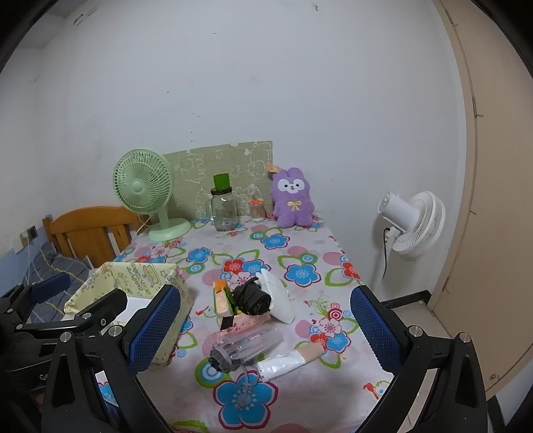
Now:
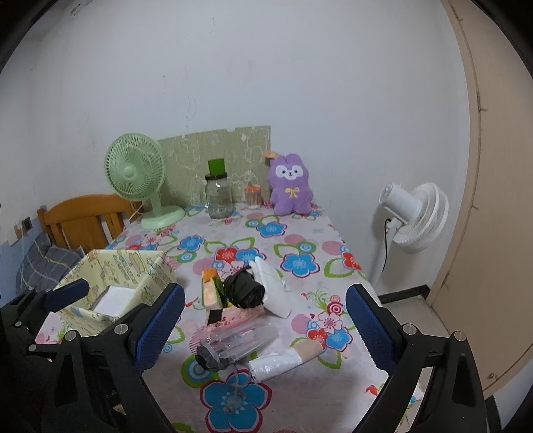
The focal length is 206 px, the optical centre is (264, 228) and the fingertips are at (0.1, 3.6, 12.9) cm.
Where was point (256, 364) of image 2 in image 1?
[263, 365]
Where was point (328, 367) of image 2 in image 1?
[329, 367]
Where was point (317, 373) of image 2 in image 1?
[320, 372]
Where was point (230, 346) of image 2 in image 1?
[241, 348]
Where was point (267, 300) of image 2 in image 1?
[273, 307]
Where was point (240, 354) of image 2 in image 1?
[250, 356]
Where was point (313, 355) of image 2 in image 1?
[315, 357]
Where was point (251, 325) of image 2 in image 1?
[259, 330]
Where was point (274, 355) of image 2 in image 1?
[280, 357]
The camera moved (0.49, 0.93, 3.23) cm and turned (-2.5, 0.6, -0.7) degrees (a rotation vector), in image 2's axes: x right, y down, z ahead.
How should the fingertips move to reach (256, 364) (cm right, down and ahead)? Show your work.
Match in image 1: (263, 365)
Lens distortion: too large to triangulate
Estimated depth ≈ 21.0 cm
Right of the camera ≈ -1.1 cm
Down from the camera ≈ 16.6 cm
From the fingertips = (right, down, depth) - fingertips = (-1.1, 16.6, 21.0) - (0.1, 3.6, 12.9) = (-1.2, 13.0, 8.1) cm
Would the fingertips close on that exact spot? no
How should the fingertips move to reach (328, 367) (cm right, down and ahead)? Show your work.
Match in image 1: (329, 367)
Lens distortion: too large to triangulate
Estimated depth ≈ 21.2 cm
Right of the camera ≈ 8.3 cm
Down from the camera ≈ 18.1 cm
From the fingertips = (right, down, depth) - fingertips = (8.3, 18.1, 21.2) - (0.1, 3.6, 12.9) = (8.2, 14.5, 8.3) cm
Would the fingertips close on that exact spot? no
